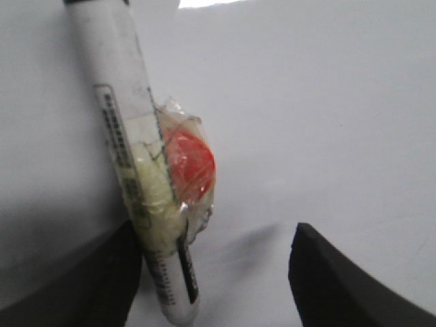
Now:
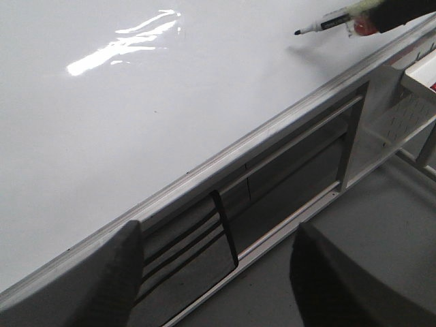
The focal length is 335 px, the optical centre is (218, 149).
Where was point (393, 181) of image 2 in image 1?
out of view
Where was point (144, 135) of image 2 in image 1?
out of view
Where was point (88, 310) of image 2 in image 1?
on the gripper
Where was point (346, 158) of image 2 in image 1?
out of view
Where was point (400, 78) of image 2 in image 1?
out of view
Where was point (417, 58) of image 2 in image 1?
out of view
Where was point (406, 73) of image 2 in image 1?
out of view
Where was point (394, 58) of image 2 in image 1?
out of view
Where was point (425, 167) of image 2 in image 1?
out of view
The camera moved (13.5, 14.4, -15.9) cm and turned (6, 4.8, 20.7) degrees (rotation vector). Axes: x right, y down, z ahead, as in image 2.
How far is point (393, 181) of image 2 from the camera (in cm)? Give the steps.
In image 1: out of view, so can't triangulate
Depth by eye ≈ 125.1 cm
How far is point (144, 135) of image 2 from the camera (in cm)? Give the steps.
In image 1: out of view, so can't triangulate
Depth by eye ≈ 33.3 cm
